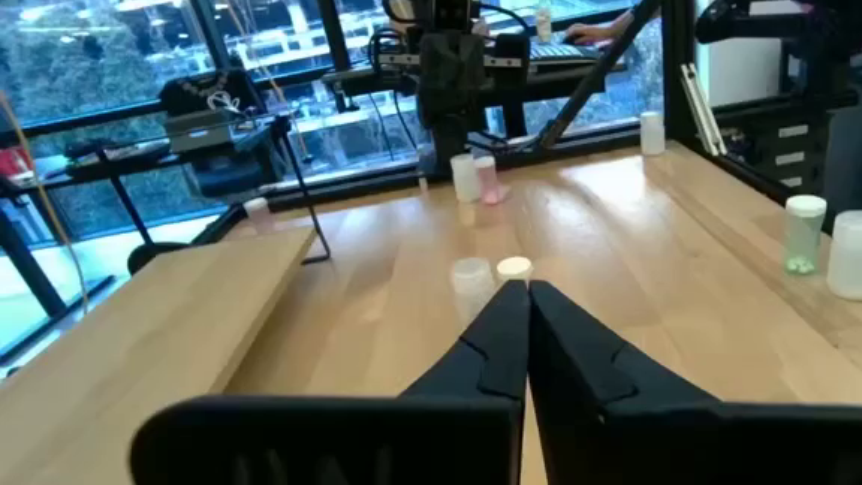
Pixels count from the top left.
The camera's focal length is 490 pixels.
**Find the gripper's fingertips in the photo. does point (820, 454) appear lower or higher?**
Lower

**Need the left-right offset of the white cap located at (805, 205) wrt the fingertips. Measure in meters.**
0.243m right

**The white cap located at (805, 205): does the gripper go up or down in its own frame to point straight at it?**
Down

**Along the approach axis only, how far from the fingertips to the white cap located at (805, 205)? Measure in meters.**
About 0.265m

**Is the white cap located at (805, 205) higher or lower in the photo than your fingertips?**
Higher

